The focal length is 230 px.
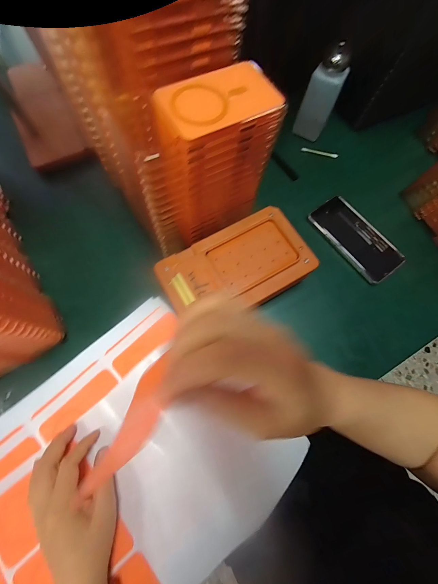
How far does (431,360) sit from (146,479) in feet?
4.478

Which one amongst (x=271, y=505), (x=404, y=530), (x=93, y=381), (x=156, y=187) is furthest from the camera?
(x=404, y=530)

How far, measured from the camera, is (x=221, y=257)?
313mm

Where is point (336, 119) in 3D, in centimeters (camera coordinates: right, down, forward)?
(24.6, -35.9, 48.3)

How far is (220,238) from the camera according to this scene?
326 mm

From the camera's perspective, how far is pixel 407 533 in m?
0.356

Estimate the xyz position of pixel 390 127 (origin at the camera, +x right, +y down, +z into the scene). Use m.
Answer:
(0.329, -0.315, 0.443)

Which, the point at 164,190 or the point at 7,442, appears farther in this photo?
the point at 7,442

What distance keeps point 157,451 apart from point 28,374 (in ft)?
0.703

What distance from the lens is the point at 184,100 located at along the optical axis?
0.216m

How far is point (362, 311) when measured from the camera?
373 millimetres

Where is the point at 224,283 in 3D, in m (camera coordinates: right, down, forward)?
(0.008, -0.011, 0.299)

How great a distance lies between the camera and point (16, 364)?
0.294 meters

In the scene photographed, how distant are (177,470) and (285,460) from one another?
0.447 feet

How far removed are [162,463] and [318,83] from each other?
0.608m

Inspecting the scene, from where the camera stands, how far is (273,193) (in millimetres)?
568

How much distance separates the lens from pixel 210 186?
10.96 inches

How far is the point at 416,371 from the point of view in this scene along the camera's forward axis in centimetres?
107.9

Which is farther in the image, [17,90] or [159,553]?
[17,90]

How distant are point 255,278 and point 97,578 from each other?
0.354m

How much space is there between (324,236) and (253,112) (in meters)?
0.247

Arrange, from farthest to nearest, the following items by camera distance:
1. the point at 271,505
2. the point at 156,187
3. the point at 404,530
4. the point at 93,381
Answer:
the point at 404,530, the point at 93,381, the point at 271,505, the point at 156,187
